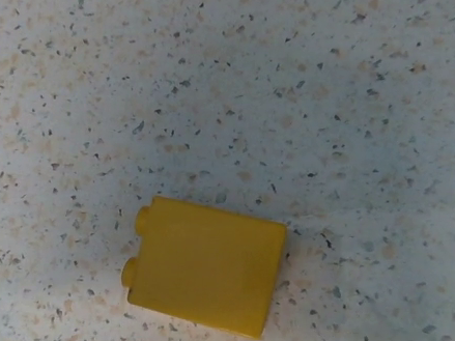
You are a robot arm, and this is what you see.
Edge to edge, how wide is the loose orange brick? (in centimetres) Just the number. 3.9
